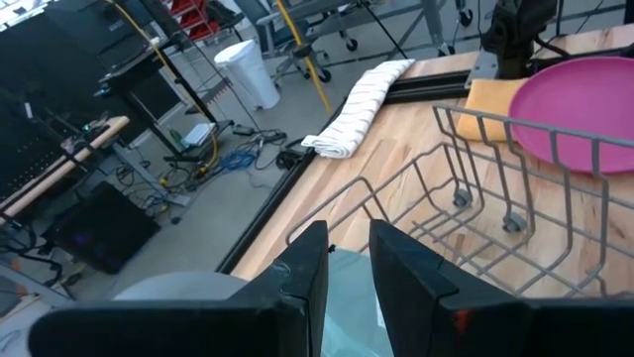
Query: I want to know how far the spot at (23, 336) is from the camera. Measure in cm. Leave out the unit.
Result: 217
Query: Which has more distance from the camera: the spot at (156, 209) or the spot at (404, 26)?
Result: spot at (404, 26)
Query: What's the camera depth reading for the spot at (22, 144) (cm)? Leave out the unit.
Result: 198
